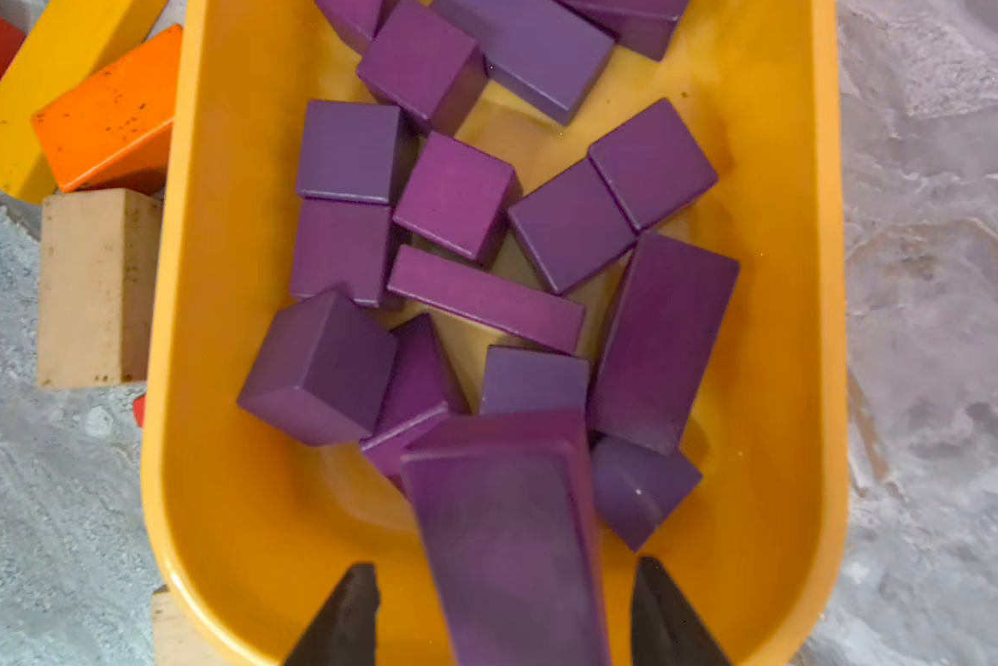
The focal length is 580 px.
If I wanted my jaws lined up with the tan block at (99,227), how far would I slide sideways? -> Left by 13.0 cm.
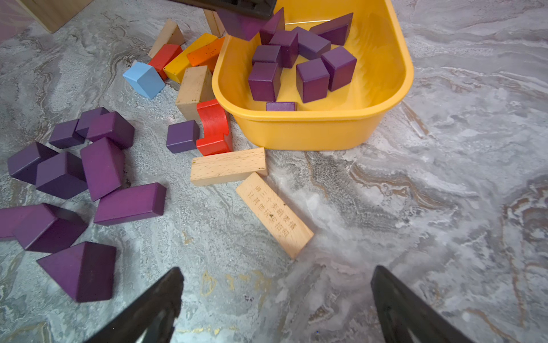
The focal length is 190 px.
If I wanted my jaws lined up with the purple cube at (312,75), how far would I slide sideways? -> Right by 3.9 cm.
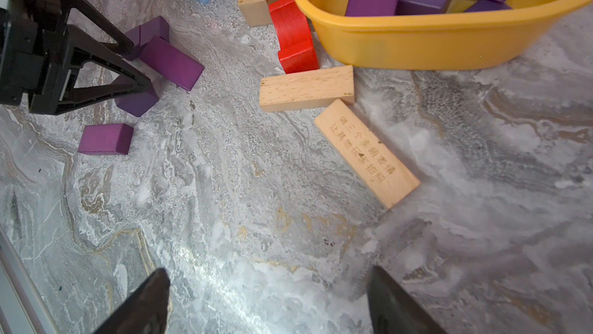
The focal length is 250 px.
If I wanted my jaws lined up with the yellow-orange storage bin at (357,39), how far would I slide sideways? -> Right by 5.6 cm.
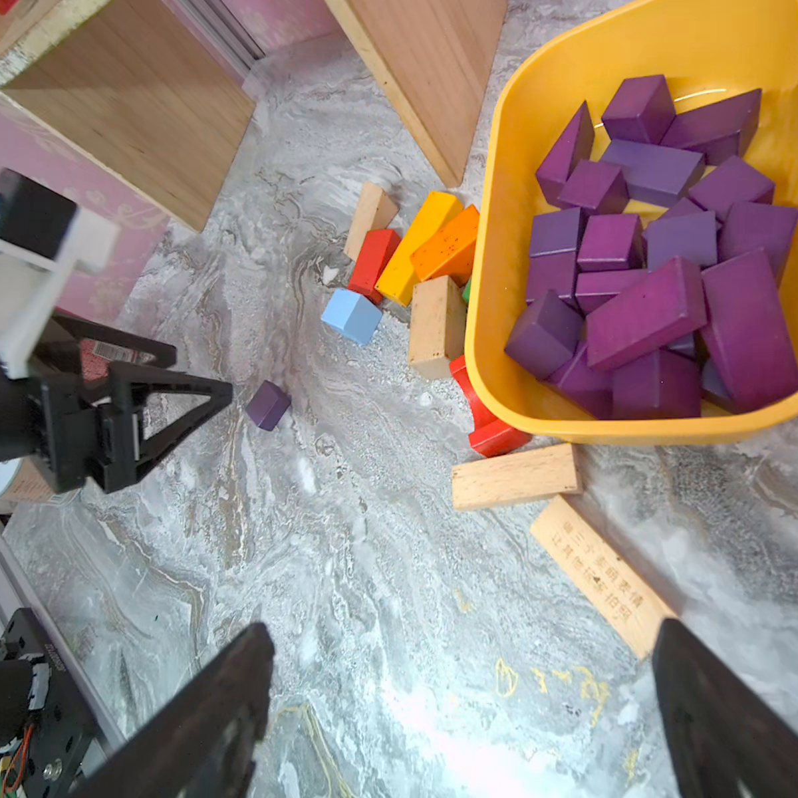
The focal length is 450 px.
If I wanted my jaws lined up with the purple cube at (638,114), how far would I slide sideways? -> Right by 10.8 cm.
